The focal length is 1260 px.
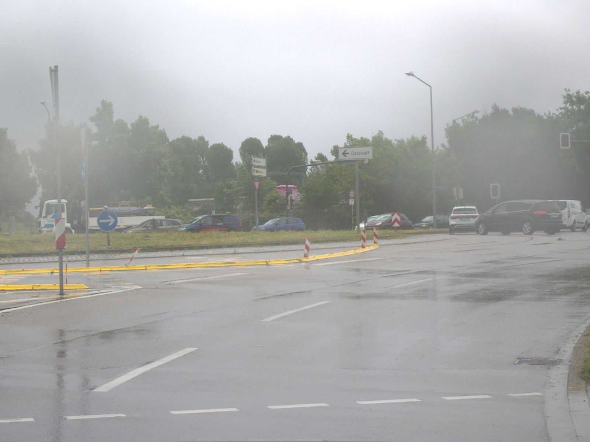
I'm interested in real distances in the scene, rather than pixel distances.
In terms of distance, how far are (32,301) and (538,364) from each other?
33.1 feet

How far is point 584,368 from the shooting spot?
36.9ft

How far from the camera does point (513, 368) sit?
11.9 meters

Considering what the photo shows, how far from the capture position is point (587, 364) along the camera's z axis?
1148cm

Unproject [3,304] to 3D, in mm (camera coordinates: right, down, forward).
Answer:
(-4350, 1232, 18824)

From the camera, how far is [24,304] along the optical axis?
20441 mm

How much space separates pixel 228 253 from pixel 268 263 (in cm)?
474

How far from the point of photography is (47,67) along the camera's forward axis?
66.8 feet

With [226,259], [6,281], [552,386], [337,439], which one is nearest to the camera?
[337,439]

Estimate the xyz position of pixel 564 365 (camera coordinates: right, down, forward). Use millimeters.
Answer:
(2585, 1380, 12191)

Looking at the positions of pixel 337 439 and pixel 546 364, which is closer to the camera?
pixel 337 439

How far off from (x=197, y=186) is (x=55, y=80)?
1470 centimetres

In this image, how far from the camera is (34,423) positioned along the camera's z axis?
341 inches

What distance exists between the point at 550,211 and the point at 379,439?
5088 cm

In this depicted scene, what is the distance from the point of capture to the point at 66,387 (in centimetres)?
2045

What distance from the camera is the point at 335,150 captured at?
45346 millimetres

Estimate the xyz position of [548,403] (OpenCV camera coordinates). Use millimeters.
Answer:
(1971, 1415, 9869)

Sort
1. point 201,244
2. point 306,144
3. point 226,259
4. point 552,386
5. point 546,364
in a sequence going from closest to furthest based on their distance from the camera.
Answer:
point 552,386 < point 546,364 < point 226,259 < point 201,244 < point 306,144

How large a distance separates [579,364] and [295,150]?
34042 mm

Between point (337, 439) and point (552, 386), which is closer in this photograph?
point (337, 439)

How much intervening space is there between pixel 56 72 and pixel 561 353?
10531 millimetres

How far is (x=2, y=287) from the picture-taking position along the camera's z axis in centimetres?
2151

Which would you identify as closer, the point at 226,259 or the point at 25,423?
the point at 25,423
